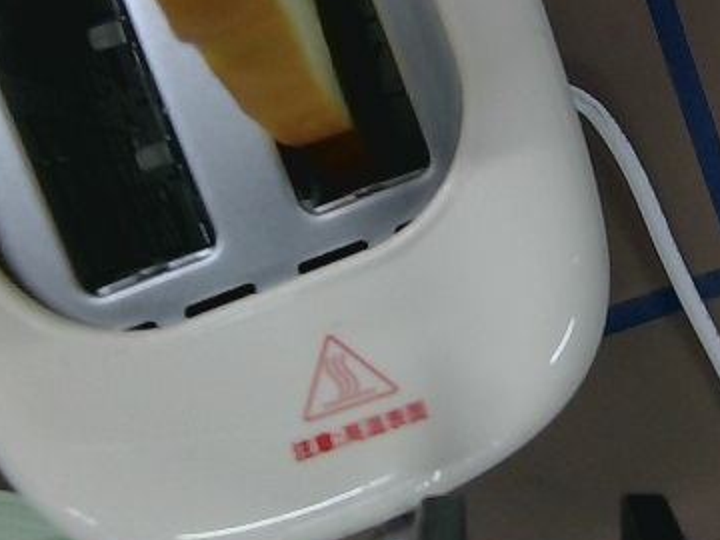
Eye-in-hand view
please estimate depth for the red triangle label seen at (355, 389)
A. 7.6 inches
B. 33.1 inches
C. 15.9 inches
A
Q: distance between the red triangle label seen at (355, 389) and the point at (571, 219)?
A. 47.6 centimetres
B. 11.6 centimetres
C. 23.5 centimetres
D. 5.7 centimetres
D
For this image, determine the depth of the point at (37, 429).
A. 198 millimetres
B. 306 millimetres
A
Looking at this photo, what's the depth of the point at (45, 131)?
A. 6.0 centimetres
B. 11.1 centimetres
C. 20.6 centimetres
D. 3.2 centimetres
C
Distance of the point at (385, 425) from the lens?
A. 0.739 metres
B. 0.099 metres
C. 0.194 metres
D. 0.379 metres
C
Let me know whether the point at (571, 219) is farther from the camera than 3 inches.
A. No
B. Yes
B
